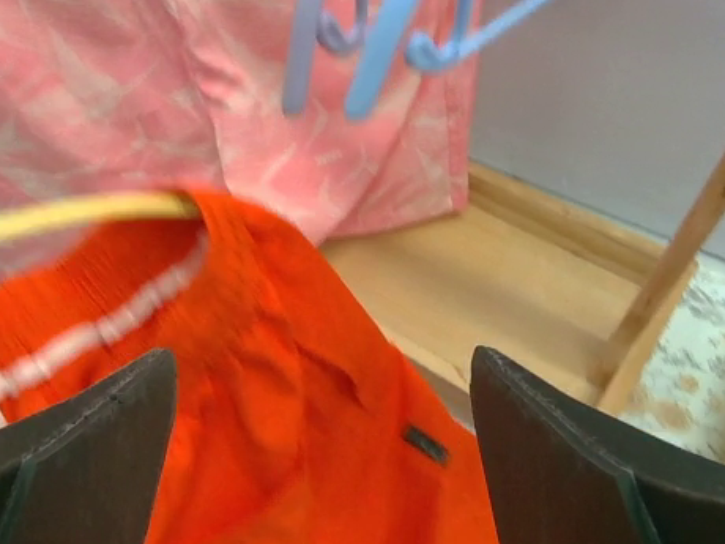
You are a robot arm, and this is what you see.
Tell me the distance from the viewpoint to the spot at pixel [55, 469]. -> Roughly 0.082 m.
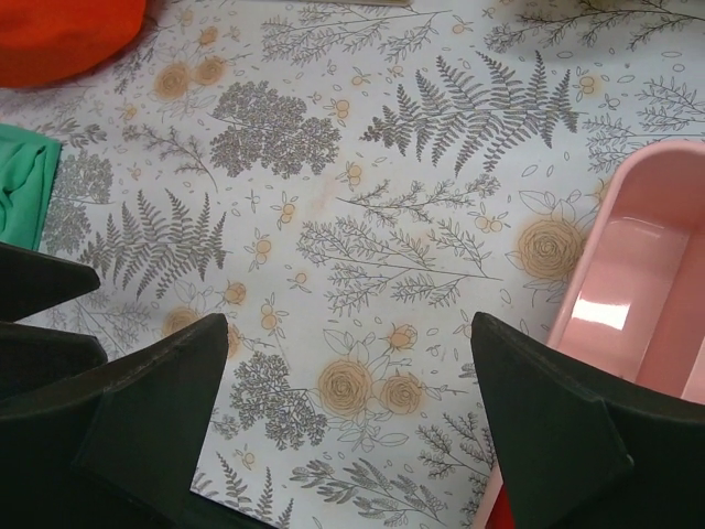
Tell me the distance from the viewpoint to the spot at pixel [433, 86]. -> Roughly 0.335 m.
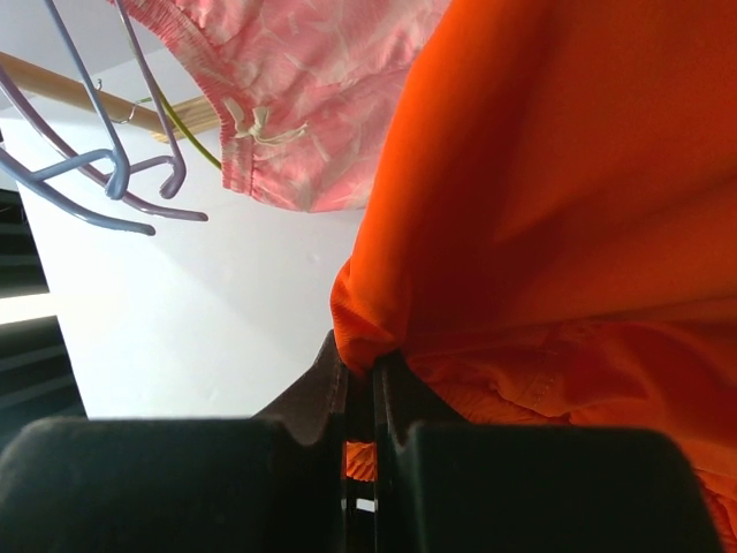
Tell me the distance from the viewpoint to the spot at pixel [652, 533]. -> Roughly 0.030 m.
